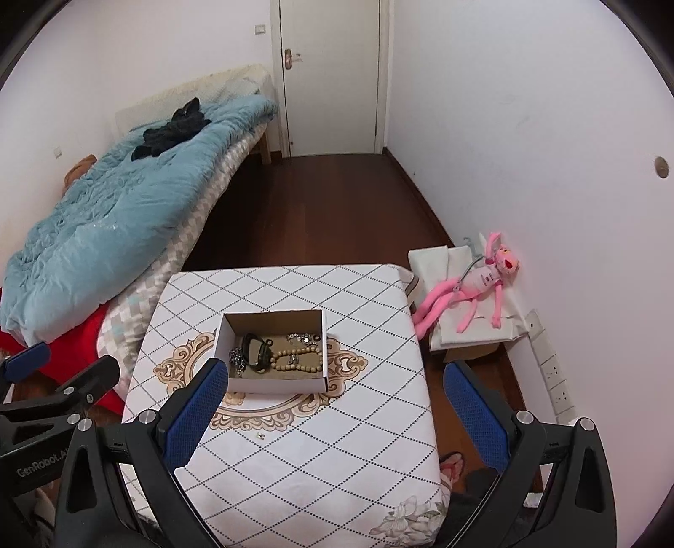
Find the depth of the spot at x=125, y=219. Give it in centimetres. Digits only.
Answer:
49.7
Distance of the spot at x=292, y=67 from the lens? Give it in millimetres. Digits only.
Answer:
1499
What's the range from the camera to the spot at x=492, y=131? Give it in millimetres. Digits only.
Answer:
696
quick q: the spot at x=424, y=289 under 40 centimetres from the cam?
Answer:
no
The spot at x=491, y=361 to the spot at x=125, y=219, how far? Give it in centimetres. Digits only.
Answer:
128.7
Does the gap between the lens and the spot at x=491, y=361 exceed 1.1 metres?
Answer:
no
